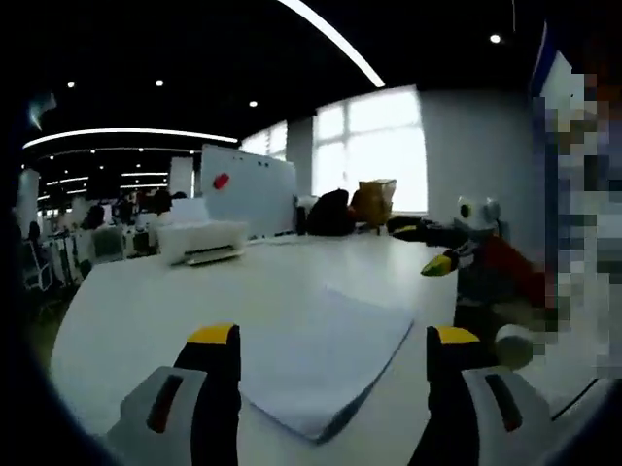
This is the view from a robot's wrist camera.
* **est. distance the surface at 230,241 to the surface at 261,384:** 31.4 in
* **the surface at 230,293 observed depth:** 18.1 in
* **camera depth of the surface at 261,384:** 7.4 in
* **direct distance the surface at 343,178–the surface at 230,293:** 103.3 in
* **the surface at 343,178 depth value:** 112.7 in
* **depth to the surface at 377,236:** 58.9 in
